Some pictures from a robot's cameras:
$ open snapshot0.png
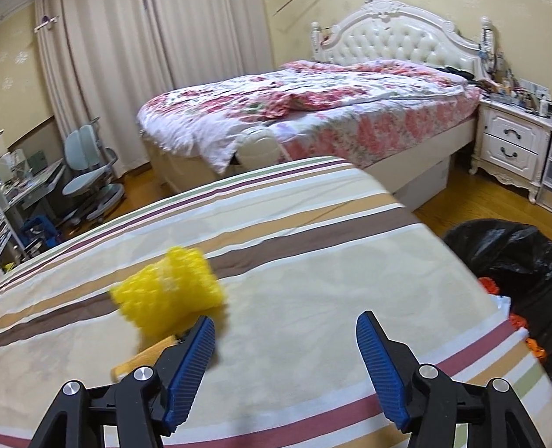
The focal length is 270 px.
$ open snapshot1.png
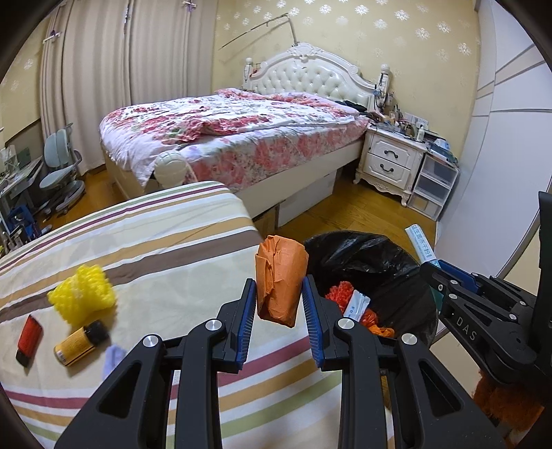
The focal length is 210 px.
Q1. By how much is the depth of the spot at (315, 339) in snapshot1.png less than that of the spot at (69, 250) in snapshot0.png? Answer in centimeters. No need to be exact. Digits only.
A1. 24

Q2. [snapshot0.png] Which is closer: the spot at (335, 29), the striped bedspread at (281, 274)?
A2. striped bedspread at (281, 274)

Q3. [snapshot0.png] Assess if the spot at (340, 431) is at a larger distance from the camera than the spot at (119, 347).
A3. no

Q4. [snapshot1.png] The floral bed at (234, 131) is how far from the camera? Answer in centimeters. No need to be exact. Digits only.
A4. 69

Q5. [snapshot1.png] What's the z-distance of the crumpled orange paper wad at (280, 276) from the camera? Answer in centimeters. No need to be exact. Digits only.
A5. 11

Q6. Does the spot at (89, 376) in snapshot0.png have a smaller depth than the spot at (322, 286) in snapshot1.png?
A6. yes

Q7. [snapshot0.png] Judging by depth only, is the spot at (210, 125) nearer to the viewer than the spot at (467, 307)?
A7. no

